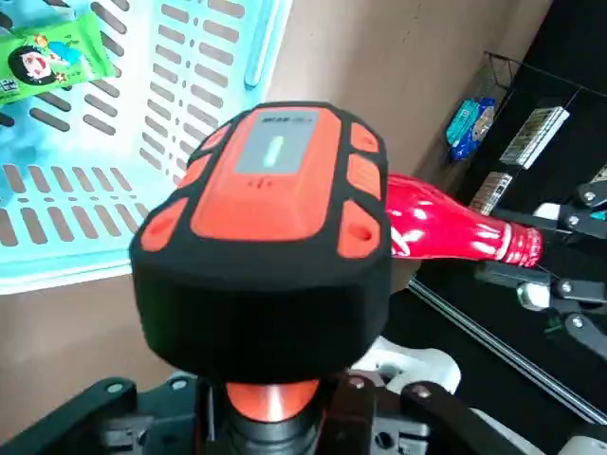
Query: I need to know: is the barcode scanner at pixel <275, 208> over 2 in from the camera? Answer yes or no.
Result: yes
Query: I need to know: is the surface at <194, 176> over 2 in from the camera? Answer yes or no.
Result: yes
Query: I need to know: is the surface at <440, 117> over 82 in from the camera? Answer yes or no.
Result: no
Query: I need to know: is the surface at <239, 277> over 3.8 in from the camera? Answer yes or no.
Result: no
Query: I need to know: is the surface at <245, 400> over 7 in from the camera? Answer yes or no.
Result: no
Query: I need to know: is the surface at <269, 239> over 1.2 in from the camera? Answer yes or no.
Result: yes
